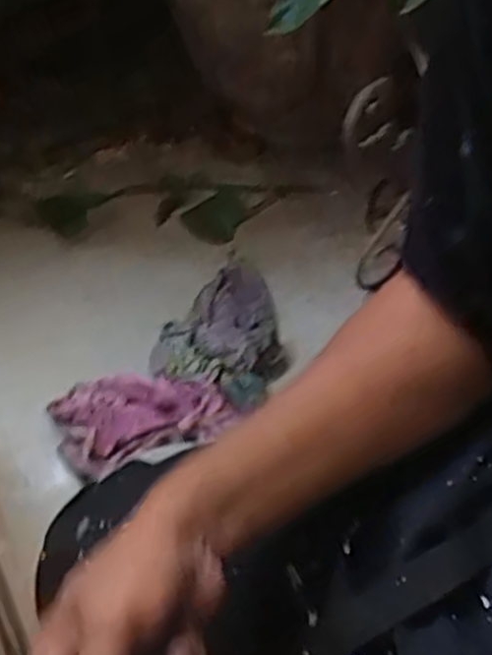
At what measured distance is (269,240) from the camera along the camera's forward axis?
98.2 centimetres

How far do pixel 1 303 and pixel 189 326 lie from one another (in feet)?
0.874

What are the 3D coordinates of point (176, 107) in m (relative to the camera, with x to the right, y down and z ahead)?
(-0.104, -0.327, 1.126)

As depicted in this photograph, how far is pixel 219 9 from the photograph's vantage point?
839 mm

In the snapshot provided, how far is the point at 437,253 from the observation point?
0.402m

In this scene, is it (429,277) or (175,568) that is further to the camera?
(429,277)

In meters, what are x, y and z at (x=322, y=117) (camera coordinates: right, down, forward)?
(0.097, -0.270, 0.979)

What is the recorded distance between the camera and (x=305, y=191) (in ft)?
3.338

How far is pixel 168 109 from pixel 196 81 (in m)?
0.058

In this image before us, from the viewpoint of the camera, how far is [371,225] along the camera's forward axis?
98.6 cm

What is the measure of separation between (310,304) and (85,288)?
0.974 feet

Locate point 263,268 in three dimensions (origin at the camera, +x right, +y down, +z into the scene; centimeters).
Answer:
(2.1, -7.4, 95.5)

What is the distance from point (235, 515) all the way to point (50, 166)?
0.777 m

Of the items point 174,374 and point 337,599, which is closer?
point 337,599

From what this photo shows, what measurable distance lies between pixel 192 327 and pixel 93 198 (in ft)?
0.961

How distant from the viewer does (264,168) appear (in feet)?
3.363

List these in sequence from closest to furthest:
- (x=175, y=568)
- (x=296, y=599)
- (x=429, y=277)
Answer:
(x=175, y=568) < (x=429, y=277) < (x=296, y=599)

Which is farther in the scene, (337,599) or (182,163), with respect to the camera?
(182,163)

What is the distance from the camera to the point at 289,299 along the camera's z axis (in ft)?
3.030

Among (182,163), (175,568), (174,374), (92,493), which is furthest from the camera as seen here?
(182,163)

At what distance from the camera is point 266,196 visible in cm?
101.4

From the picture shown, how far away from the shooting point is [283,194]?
101.5cm

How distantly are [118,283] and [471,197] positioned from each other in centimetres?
69.3
